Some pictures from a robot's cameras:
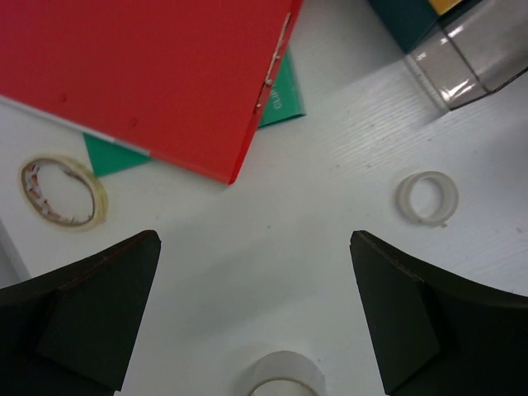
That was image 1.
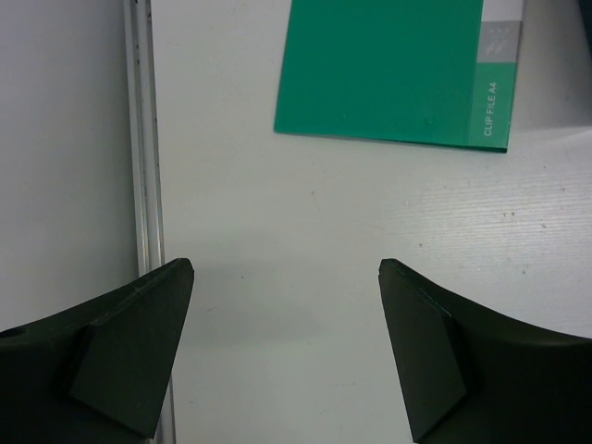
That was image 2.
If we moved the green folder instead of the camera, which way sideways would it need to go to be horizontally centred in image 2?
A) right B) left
B) left
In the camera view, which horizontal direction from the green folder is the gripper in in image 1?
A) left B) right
B) right
